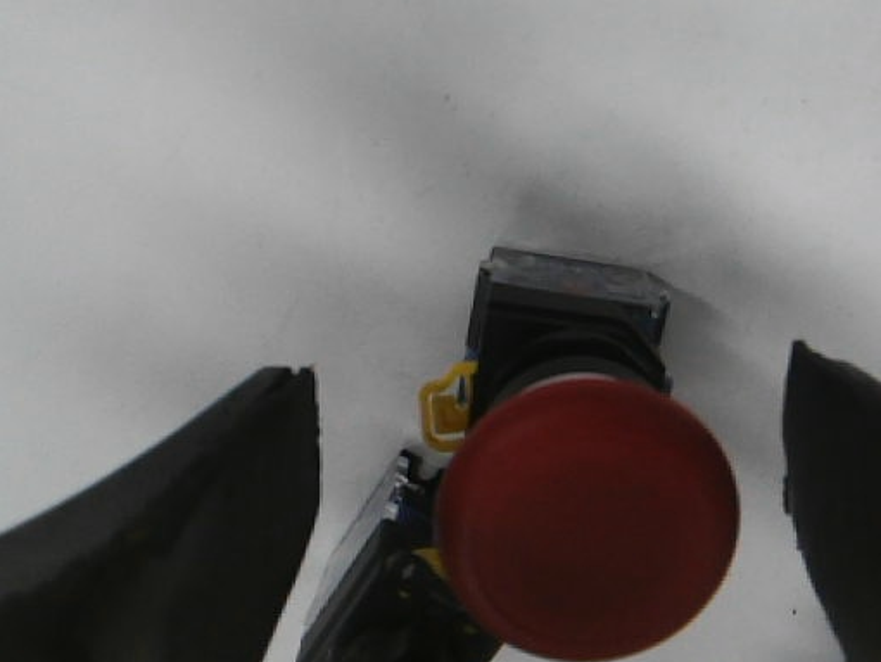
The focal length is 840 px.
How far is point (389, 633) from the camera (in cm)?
14.4
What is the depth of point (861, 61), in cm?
17.0
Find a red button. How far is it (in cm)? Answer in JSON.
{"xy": [589, 495], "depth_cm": 10.3}
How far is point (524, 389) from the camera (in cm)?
10.9
